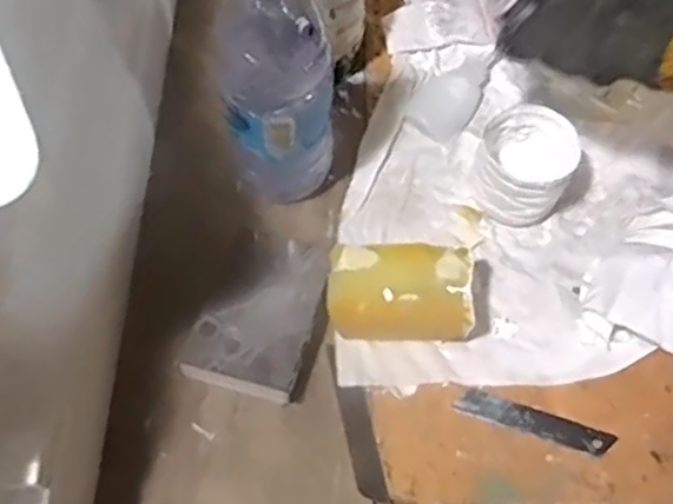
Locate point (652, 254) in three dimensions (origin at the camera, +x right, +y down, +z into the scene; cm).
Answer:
(20.3, 0.2, 46.9)

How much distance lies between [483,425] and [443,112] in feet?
0.746

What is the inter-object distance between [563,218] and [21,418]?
1.183ft

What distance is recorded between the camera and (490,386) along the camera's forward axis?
468 millimetres

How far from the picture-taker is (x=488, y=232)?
0.515 m

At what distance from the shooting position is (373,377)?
46.9cm

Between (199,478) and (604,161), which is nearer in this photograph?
(199,478)

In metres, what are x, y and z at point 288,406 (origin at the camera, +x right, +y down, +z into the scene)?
(-0.029, 0.095, 0.459)

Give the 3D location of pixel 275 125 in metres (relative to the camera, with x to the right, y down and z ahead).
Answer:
(-0.036, -0.074, 0.437)

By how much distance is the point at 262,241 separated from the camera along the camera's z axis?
48.6 cm

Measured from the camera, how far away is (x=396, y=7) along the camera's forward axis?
0.603 meters

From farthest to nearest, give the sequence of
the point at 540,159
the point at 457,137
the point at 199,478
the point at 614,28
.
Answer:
the point at 457,137
the point at 540,159
the point at 199,478
the point at 614,28

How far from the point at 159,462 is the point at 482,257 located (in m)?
0.243

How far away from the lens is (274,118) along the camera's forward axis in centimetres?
43.4

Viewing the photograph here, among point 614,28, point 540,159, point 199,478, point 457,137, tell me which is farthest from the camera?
point 457,137

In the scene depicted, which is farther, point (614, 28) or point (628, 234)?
point (628, 234)

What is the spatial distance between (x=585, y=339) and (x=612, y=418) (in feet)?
0.170

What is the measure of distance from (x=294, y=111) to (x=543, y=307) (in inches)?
8.14

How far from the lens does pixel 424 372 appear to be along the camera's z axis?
468 millimetres

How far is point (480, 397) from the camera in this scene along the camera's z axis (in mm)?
463

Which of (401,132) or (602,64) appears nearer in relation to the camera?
(602,64)

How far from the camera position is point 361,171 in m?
0.537

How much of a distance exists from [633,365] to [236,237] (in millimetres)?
271
